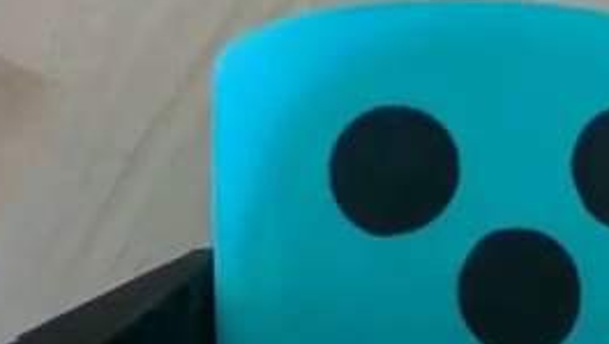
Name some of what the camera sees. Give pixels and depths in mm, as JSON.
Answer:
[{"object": "teal die", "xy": [480, 278], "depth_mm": 97}]

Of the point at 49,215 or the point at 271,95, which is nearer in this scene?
the point at 271,95

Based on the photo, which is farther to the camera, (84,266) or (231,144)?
(84,266)

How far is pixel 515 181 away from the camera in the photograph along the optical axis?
9.8cm

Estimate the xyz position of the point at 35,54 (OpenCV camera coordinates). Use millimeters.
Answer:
(-62, -28, 185)

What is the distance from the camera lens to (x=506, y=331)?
9.6 centimetres

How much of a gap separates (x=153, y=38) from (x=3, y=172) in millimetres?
47

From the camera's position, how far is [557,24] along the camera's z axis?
0.330ft

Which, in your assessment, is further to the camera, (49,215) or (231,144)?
(49,215)

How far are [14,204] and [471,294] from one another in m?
0.13

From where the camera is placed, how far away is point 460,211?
0.10m

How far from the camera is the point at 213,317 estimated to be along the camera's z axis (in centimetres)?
10.3

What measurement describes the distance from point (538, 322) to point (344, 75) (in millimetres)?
42

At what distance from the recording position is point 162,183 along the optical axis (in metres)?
0.18

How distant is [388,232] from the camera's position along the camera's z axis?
9.7cm

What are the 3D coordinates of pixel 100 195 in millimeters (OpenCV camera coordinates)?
(-47, 5, 186)

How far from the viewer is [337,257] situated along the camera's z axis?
9.7 cm

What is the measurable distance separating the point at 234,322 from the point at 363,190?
2.3 centimetres
